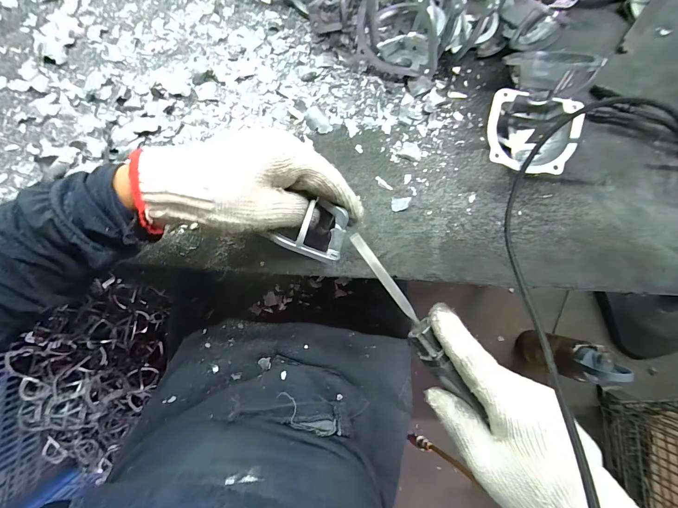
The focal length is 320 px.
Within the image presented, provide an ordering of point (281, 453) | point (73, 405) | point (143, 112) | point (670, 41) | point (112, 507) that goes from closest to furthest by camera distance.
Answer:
1. point (112, 507)
2. point (281, 453)
3. point (143, 112)
4. point (670, 41)
5. point (73, 405)

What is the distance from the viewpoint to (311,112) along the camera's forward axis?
0.345 meters

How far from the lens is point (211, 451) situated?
28.7 centimetres

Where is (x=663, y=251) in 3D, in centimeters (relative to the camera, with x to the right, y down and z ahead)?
(36.1, -0.2, 35.8)

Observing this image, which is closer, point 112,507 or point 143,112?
point 112,507

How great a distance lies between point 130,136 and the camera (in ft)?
1.071

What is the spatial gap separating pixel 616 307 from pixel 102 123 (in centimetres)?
154.0

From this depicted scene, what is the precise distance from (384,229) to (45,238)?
0.273m

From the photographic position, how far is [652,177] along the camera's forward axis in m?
0.367

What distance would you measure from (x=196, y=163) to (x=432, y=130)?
0.249 meters

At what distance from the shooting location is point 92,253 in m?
0.219

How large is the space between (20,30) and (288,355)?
0.459 m

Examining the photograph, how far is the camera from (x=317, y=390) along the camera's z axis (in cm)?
36.3

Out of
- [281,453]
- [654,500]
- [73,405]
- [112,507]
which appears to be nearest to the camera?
[112,507]

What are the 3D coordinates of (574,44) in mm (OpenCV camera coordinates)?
(270, -240, 369)

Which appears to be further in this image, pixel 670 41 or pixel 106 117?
pixel 670 41

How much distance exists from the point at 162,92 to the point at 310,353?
338 mm

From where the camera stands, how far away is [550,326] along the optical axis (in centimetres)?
118.8

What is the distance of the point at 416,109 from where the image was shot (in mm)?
354

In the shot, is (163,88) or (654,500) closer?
(163,88)

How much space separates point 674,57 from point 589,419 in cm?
114.7

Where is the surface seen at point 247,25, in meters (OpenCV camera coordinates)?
(-0.100, -0.252, 0.355)

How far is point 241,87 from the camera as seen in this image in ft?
1.138
